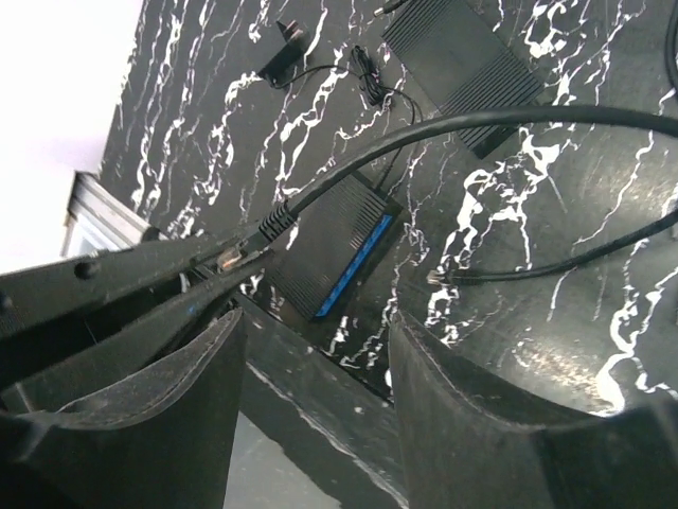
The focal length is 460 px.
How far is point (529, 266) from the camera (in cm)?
35.0
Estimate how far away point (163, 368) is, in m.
0.096
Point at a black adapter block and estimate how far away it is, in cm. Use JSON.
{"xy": [349, 220], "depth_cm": 41.5}
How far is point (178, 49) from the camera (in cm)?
61.1
